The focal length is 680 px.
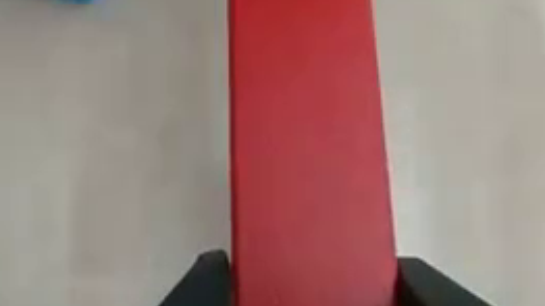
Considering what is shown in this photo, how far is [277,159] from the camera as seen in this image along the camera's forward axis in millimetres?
104

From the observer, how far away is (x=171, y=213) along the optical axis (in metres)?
0.17

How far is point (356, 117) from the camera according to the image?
0.11m

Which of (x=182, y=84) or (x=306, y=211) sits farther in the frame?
(x=182, y=84)

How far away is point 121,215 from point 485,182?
99 millimetres

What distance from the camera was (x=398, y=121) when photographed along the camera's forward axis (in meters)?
0.19

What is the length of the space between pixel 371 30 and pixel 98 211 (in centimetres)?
8.9

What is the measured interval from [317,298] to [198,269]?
0.02m

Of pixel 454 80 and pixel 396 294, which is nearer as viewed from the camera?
pixel 396 294

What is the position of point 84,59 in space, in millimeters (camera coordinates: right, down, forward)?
(-51, -25, 182)

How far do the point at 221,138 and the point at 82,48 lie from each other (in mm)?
46

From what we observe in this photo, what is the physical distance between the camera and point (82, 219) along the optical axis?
167 mm

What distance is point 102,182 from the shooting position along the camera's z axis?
17.1 centimetres

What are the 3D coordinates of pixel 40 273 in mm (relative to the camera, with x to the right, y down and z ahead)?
(-56, 29, 161)

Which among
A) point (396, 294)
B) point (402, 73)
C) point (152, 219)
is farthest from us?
point (402, 73)

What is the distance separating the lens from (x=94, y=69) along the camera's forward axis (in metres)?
0.18

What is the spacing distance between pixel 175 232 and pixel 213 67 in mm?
48

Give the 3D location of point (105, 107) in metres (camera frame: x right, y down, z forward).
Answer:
(-0.045, -0.012, 0.178)

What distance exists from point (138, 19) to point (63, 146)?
4.2 cm

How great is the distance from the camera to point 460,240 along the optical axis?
0.18 metres

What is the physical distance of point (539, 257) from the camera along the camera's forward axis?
0.18m

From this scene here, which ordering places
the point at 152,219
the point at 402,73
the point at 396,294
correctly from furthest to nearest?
1. the point at 402,73
2. the point at 152,219
3. the point at 396,294

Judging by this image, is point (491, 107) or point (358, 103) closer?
point (358, 103)
